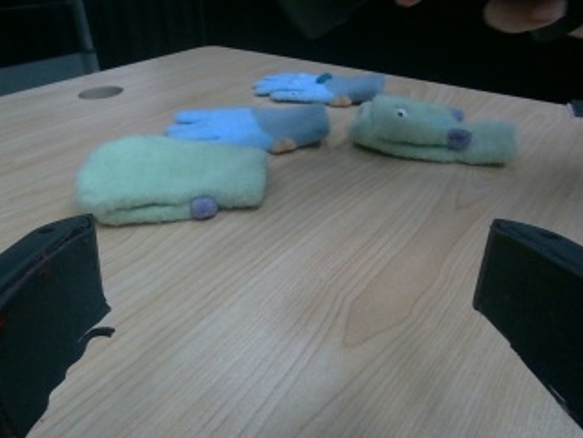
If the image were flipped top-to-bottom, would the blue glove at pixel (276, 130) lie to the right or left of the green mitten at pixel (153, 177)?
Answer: right
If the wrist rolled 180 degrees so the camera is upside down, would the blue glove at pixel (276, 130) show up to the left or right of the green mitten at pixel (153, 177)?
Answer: left
